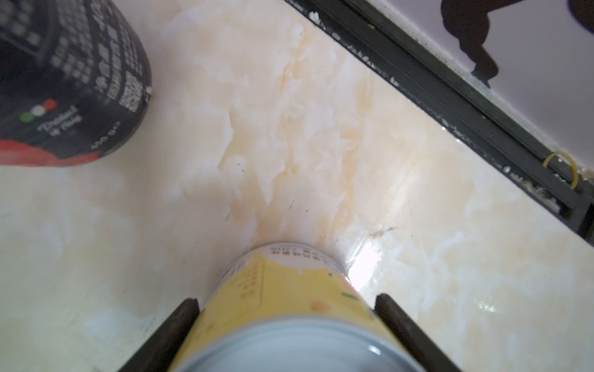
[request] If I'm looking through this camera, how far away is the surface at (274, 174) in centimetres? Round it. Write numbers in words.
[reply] Eleven centimetres.
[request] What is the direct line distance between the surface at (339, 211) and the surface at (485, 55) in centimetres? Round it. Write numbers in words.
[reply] Fifteen centimetres.
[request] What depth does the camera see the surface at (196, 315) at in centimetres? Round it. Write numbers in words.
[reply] Nine centimetres.
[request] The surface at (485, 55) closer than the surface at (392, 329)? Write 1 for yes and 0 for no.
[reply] 0
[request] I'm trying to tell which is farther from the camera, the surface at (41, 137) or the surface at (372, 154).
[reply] The surface at (372, 154).
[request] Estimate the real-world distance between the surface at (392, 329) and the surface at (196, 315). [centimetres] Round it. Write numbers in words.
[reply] Seven centimetres.
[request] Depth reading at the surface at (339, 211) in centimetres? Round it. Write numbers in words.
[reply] Twelve centimetres.
